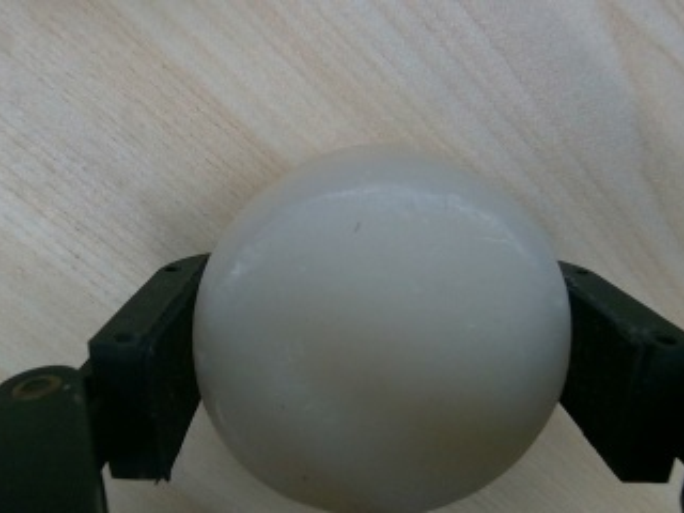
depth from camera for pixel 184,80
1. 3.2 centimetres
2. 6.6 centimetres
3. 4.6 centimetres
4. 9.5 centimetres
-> 4
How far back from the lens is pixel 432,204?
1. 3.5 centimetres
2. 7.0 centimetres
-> 2
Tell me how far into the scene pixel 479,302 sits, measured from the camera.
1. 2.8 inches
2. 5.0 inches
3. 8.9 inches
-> 1
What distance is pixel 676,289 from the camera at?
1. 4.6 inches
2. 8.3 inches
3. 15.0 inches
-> 1
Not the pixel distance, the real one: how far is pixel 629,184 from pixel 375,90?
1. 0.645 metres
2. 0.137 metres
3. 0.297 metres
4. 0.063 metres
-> 4
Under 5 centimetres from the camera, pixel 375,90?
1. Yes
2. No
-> 2
